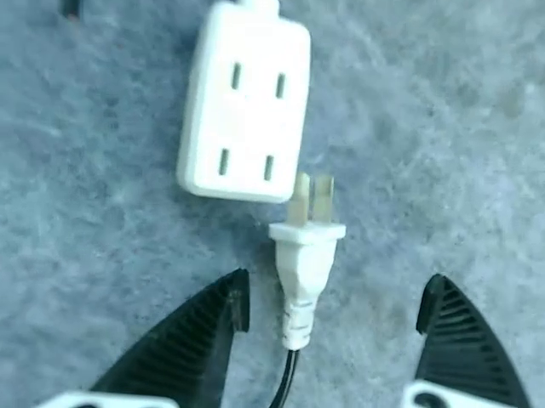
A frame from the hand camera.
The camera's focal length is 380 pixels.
Depth of the point at 14,314 from the viewer?

4.3 inches

What is the distance between the camera and the point at 224,107?

3.6 inches

What distance is the point at 405,199 from the camera at?

4.9 inches

Is the point at 296,243 nearer to the point the photo was taken from than the point at 316,344?

Yep

